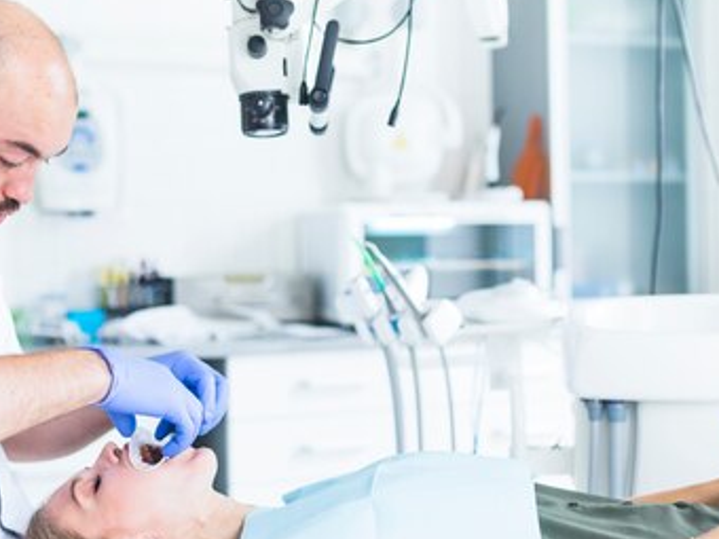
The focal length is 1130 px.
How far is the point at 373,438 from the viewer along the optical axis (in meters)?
2.89

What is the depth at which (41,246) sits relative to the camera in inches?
123

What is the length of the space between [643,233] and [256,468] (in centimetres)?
159

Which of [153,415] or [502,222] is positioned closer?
[153,415]

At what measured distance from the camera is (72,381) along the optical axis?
1.18m

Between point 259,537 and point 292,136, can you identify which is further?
point 292,136

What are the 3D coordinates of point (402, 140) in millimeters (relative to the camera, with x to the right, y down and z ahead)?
(127, -380, 3335)

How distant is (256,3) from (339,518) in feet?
2.26

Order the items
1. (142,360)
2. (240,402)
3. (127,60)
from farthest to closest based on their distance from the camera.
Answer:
(127,60) → (240,402) → (142,360)

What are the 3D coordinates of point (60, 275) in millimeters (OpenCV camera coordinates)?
(-850, 18, 3150)

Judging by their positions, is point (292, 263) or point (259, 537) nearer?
point (259, 537)

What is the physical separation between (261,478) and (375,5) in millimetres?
1447

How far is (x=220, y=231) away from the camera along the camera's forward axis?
11.0 feet

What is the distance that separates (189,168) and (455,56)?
0.97 meters

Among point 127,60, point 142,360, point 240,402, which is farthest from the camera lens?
point 127,60

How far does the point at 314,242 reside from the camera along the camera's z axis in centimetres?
329

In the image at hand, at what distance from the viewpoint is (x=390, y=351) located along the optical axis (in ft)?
6.31

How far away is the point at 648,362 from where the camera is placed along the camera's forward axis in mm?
1754

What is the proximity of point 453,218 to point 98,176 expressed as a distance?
99 centimetres

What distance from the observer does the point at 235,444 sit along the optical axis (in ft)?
8.91

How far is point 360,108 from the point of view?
3.39 meters

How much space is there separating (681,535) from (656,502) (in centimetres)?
16

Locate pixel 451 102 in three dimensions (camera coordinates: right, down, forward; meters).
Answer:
(0.28, -0.52, 3.50)
